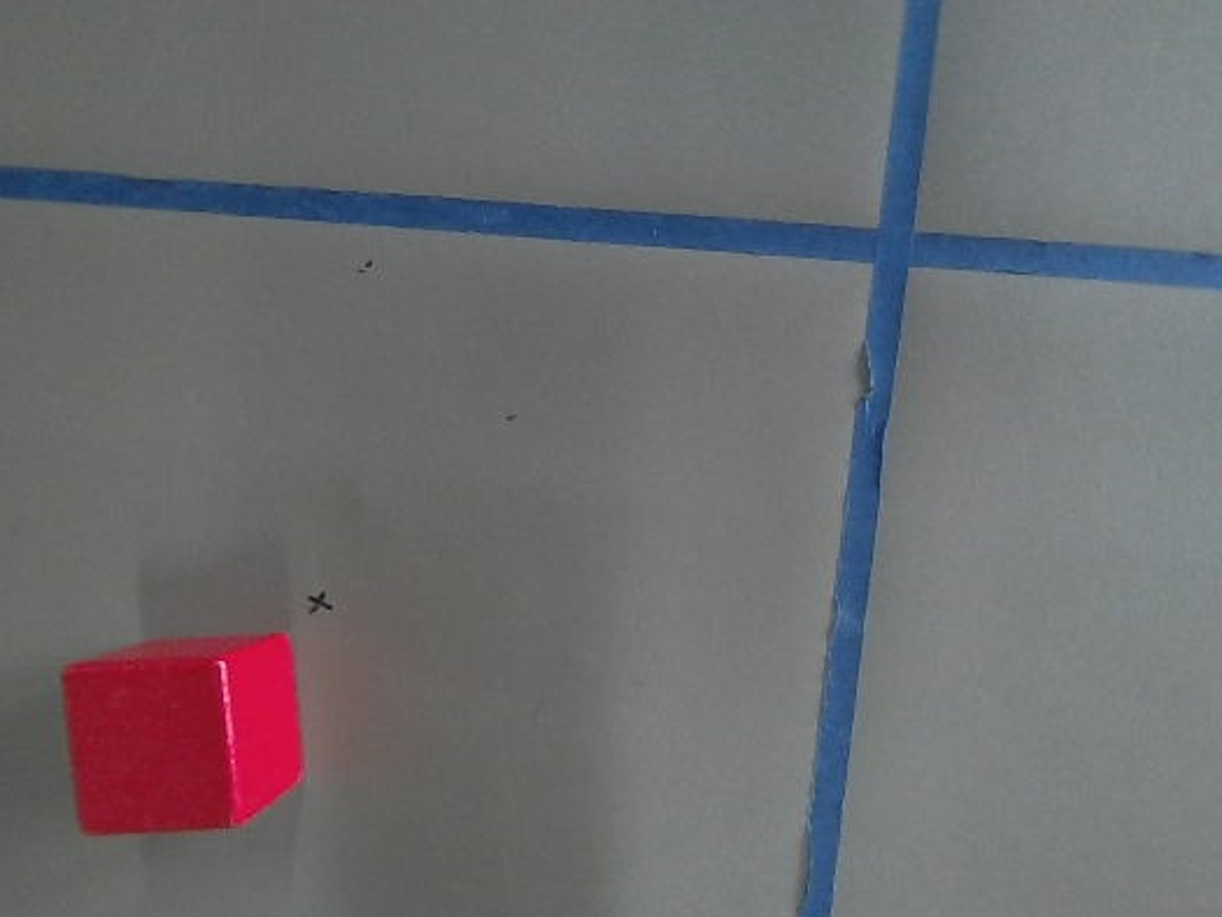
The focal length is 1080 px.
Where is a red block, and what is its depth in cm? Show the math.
Position in the image: (185, 727)
Endpoints: (72, 741), (299, 727)
Size in the image = √((299 - 72)² + (741 - 727)²) = 227 px
True size ≈ 6.5 cm
Distance from the camera = focal length · true size / size in the image = 1080 · 6.5 / 227 = 30.9 cm
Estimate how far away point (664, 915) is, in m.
0.34
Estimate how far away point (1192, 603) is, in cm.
32.1
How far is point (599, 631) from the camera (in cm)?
33.7
